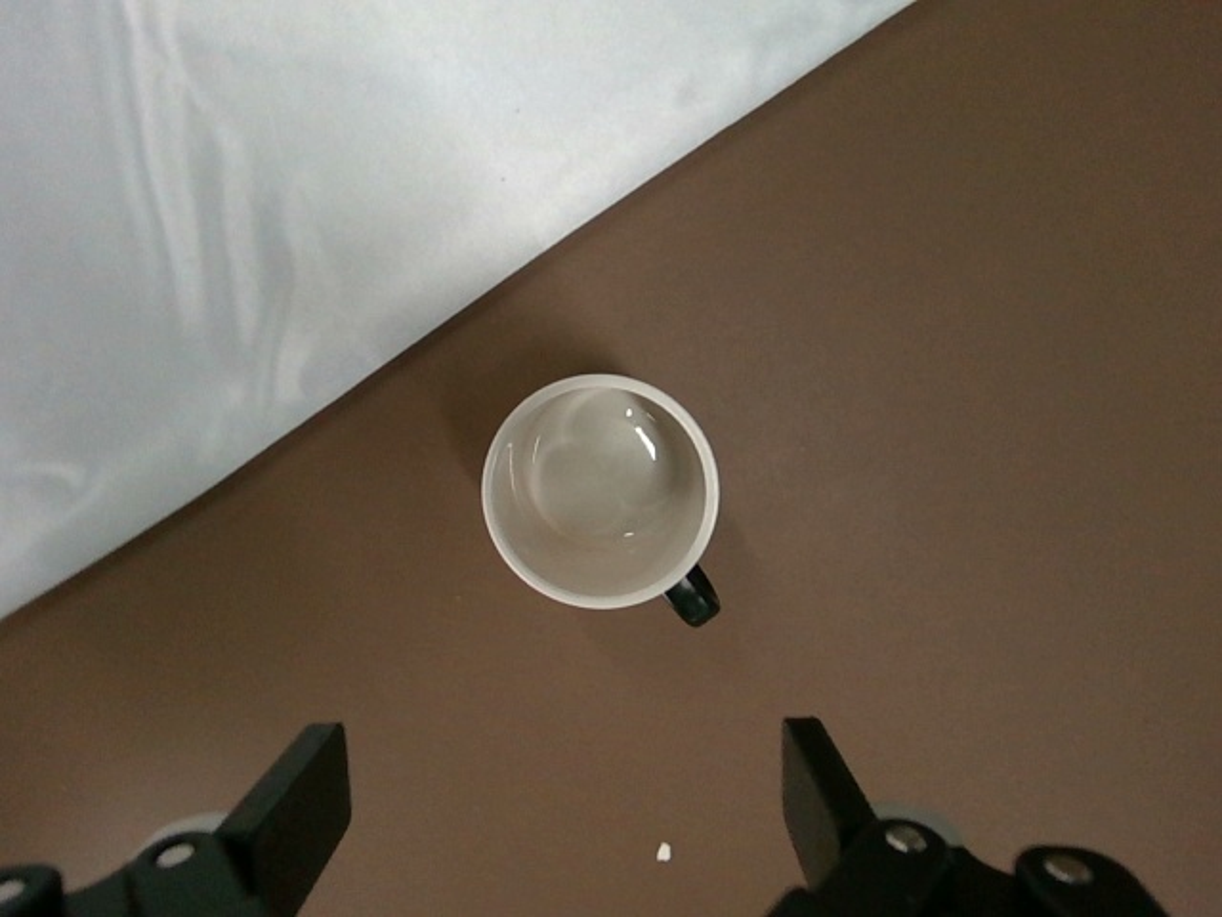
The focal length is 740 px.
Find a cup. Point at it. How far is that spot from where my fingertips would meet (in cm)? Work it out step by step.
Where the fingertips would meet: pixel (566, 730), depth ≈ 16.4 cm
Cup: pixel (600, 469), depth ≈ 37.9 cm
Forward = object depth − fingertip depth = 37.9 − 16.4 = 21.5 cm
Right of the fingertips ≈ 0.3 cm
Down from the fingertips ≈ -5.6 cm
Straight-line distance = √(forward² + right² + down²) = √(21.5² + 0.3² + (-5.6)²) = 22.2 cm
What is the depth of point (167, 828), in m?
0.41
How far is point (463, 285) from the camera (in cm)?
36.8
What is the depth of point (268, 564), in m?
0.39
